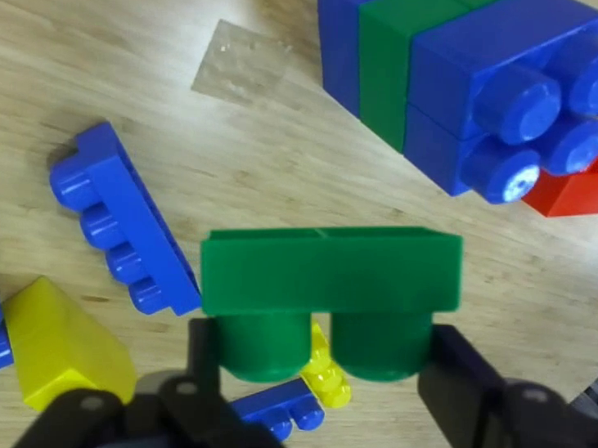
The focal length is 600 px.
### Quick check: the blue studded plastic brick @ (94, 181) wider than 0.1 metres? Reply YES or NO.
NO

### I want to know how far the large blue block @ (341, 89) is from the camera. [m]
Approx. 0.321 metres

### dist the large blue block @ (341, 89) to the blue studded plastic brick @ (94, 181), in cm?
Approx. 14.1 centimetres

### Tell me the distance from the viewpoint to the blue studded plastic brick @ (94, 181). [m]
Approx. 0.286 metres

